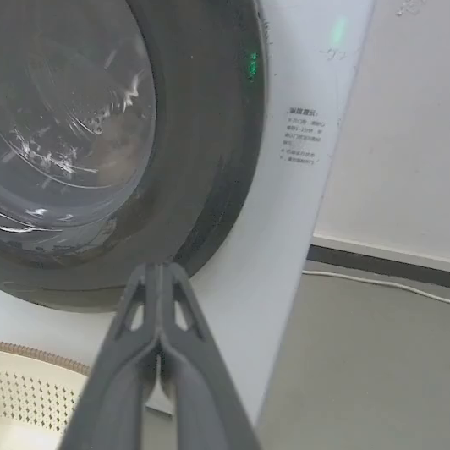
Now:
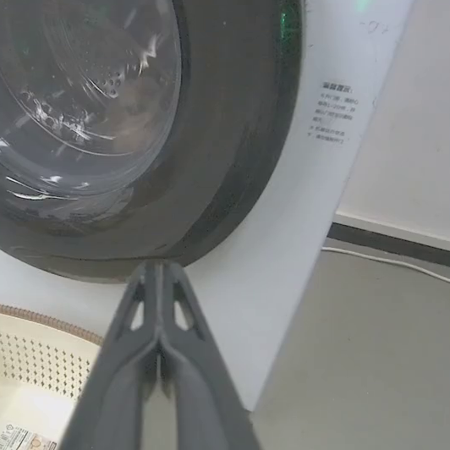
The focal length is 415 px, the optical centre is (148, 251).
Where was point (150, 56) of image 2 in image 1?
[132, 95]
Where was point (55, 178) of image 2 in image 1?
[40, 210]
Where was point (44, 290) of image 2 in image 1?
[34, 324]
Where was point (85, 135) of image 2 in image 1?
[70, 169]
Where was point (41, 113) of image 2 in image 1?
[29, 151]
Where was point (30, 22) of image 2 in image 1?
[14, 65]
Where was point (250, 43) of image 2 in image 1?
[217, 74]
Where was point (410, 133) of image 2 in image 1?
[388, 156]
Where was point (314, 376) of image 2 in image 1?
[311, 401]
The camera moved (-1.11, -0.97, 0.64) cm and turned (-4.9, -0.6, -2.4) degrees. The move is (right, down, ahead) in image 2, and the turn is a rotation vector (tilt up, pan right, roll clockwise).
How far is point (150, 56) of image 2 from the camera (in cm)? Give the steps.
Match in image 1: (132, 95)
Lens distortion: small
With the camera's turn undone = (132, 95) rotated by (4.9, 0.6, 2.4) degrees = (143, 53)
Shift in x = 143 − 150 = -7 px, too small to triangulate
Depth ≈ 38.9 cm
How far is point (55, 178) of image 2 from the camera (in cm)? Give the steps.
Match in image 1: (40, 210)
Lens distortion: small
With the camera's turn undone = (40, 210) rotated by (4.9, 0.6, 2.4) degrees = (46, 169)
Shift in x = 46 − 55 = -9 px, too small to triangulate
Depth ≈ 51.0 cm
